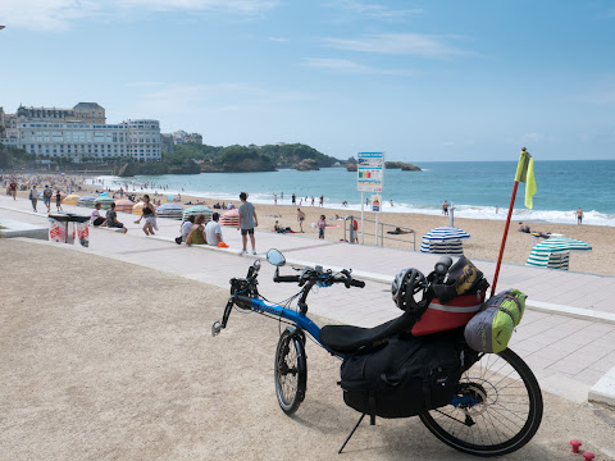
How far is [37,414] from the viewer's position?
4.15 m

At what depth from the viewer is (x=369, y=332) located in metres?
3.45

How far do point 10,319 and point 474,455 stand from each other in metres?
5.91

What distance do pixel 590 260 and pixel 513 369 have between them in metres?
20.3

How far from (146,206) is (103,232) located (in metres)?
2.05

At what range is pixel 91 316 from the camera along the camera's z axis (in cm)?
682

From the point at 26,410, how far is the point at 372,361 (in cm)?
292

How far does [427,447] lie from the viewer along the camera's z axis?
138 inches

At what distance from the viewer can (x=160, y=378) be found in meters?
4.83

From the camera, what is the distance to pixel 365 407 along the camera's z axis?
10.6ft

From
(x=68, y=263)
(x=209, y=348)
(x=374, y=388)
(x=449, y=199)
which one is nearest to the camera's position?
(x=374, y=388)

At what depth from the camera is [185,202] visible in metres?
56.5

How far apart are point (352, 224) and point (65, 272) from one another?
503 inches

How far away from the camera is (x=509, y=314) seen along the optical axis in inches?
115

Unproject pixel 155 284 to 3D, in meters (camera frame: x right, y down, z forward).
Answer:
(-2.52, 0.90, 8.69)

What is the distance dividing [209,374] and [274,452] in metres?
1.59

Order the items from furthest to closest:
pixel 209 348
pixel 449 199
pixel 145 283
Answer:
1. pixel 449 199
2. pixel 145 283
3. pixel 209 348

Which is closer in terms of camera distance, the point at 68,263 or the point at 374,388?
the point at 374,388

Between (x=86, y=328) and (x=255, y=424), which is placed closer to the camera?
(x=255, y=424)

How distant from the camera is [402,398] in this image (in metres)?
3.12

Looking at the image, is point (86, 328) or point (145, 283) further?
point (145, 283)

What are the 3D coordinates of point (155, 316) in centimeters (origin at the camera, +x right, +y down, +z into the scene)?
(-199, 113, 687)

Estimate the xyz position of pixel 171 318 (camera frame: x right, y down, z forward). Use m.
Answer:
(-1.77, 1.14, 6.81)
